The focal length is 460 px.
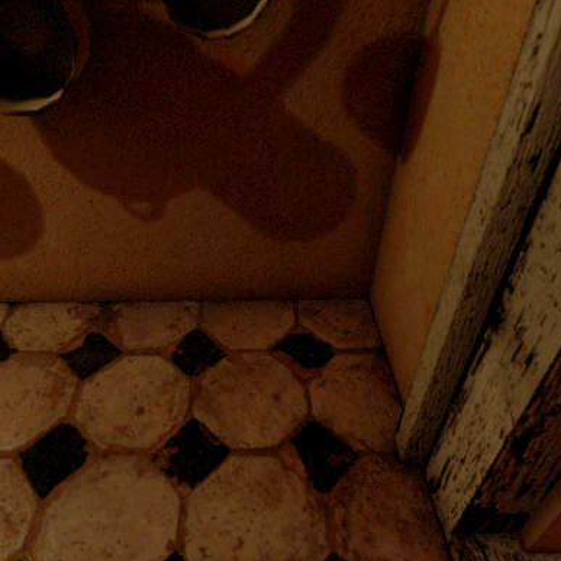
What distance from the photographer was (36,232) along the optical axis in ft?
3.85

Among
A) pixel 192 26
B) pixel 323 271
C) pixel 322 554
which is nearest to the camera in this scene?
pixel 192 26

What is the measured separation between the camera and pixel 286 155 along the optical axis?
1.09 meters

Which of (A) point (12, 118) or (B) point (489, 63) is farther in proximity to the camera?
(A) point (12, 118)

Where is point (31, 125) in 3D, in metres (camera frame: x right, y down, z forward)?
(-0.57, -0.35, 0.99)

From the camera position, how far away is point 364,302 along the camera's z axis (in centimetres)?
139

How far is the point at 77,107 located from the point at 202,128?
28 cm

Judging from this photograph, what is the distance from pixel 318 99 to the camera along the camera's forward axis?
1.02 metres

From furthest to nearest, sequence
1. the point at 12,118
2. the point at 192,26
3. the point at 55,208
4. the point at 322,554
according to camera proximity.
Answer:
the point at 55,208, the point at 12,118, the point at 322,554, the point at 192,26

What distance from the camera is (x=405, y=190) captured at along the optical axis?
3.51 feet

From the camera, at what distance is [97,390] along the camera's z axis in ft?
3.60

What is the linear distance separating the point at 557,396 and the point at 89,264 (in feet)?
3.61

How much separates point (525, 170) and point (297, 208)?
656mm

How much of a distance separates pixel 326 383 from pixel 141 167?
69 cm

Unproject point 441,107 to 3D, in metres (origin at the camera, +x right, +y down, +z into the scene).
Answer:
(0.29, -0.32, 0.87)

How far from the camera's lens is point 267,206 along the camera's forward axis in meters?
1.18

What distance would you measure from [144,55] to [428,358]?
0.81m

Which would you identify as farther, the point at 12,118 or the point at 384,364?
the point at 384,364

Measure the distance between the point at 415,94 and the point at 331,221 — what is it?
0.36 metres

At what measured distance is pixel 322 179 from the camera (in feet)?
3.74

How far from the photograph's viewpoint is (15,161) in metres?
1.04

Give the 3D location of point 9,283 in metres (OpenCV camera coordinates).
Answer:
(-0.79, 0.01, 1.28)

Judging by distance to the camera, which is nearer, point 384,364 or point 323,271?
point 384,364
